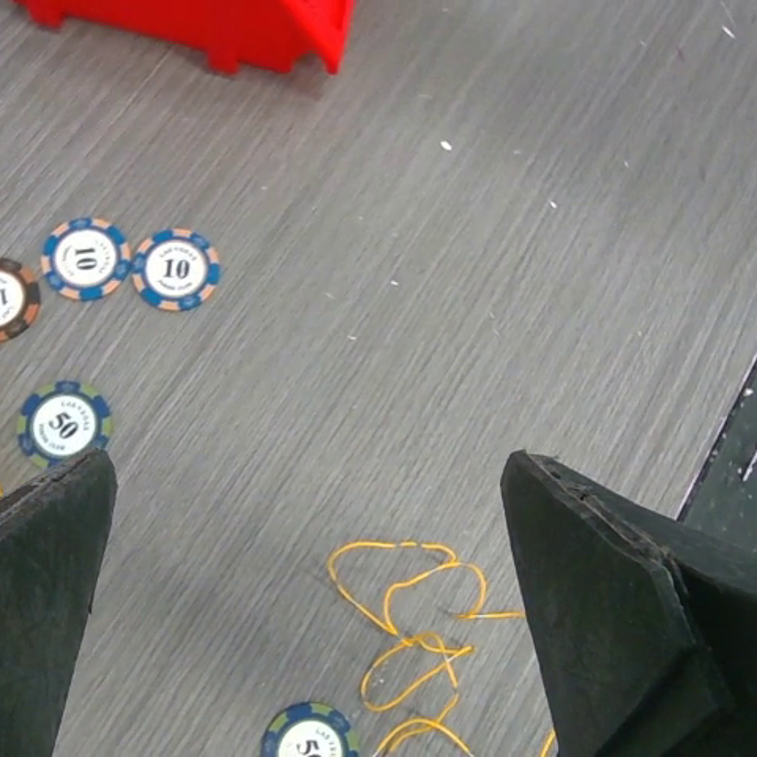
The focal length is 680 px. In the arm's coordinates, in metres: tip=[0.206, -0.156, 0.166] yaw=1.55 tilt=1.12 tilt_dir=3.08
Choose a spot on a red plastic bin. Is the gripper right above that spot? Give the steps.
Red plastic bin: at (259, 32)
Where the gripper would land: (294, 507)
Error right in the picture ≈ -0.020 m
Error up in the picture ≈ 0.215 m
Picture right, in the arm's axes = (cos(yaw), sin(yaw)) = (cos(1.55), sin(1.55)) = (0.021, 1.000)
Picture up, in the arm's axes = (-sin(yaw), cos(yaw)) = (-1.000, 0.021)
Move = error right · picture right + error up · picture up = -0.020 · (0.021, 1.000) + 0.215 · (-1.000, 0.021) = (-0.215, -0.015) m
Goal = tip + move = (0.206, -0.156) + (-0.215, -0.015) = (-0.009, -0.171) m
Length of the move = √((-0.215)² + (-0.015)²) = 0.216 m
Lined up (within 0.02 m)? 0.216 ≥ 0.02, so no
